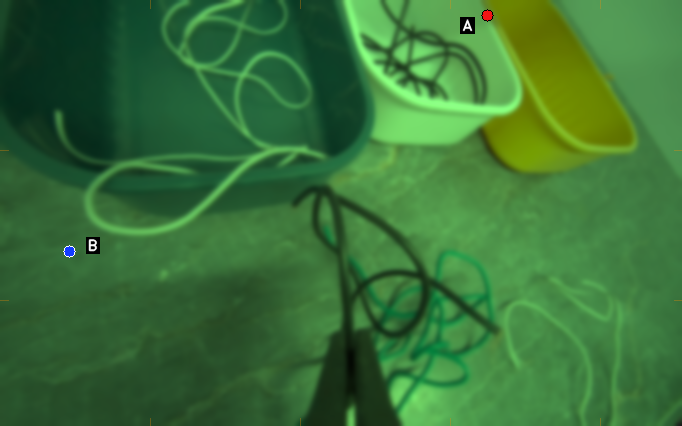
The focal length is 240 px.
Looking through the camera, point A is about twenty-four centimetres away.
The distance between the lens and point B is thirteen centimetres.
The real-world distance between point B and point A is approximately thirty-seven centimetres.
